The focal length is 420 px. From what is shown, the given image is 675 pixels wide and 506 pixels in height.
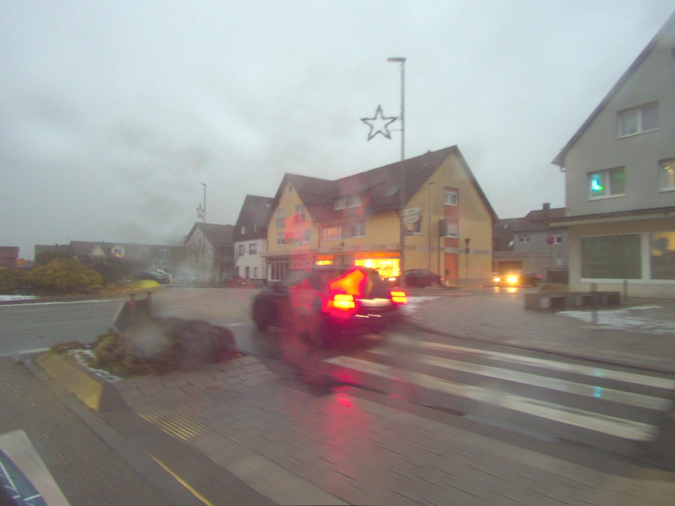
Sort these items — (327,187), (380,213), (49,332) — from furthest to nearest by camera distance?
(327,187) > (380,213) > (49,332)

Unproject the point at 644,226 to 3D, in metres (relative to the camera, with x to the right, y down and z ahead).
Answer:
(14.36, -1.21, 19.88)

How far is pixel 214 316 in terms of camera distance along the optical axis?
39.0ft

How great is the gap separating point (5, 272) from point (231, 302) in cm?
794

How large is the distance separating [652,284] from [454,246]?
18.3 m

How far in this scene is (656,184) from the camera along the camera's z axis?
63.9ft

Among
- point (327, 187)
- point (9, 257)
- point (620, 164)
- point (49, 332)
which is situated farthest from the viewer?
point (327, 187)

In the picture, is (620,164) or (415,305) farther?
(620,164)

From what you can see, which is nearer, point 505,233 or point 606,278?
point 606,278

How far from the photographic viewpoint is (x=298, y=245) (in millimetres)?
46434

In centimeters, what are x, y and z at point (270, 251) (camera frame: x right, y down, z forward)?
(-819, -13, 5153)

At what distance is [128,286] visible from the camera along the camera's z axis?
18.7 meters

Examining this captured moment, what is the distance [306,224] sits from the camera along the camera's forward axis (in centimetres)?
4517

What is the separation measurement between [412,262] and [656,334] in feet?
84.5

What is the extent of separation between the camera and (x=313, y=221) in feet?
145

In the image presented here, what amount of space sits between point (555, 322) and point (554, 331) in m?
1.03

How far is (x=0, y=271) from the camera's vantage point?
1746 centimetres

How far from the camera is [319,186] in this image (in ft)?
162

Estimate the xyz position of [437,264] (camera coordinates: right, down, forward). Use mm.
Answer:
(8465, 918, 35805)

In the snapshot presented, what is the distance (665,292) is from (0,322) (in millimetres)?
24843

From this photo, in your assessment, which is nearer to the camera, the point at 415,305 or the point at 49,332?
the point at 415,305

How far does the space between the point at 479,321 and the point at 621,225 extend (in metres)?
15.1

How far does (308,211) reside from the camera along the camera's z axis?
4390 centimetres
